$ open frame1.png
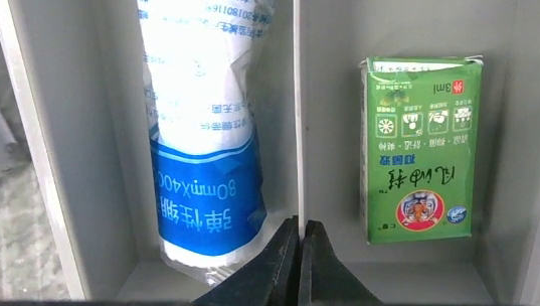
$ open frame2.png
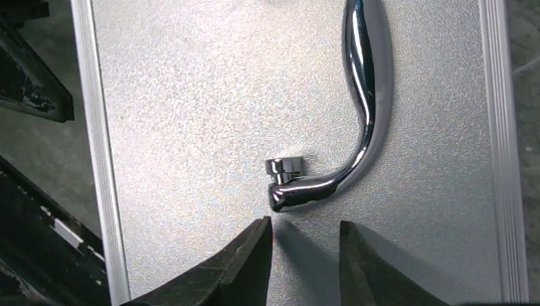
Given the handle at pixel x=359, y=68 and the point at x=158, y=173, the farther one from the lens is the point at x=158, y=173.
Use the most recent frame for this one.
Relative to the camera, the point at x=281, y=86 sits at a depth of 155 mm.
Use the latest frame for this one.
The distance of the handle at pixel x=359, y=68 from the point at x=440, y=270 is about 73 mm.
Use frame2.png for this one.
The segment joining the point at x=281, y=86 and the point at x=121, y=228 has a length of 81 mm.
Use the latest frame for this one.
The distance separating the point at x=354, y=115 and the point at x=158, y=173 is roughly 75 mm.
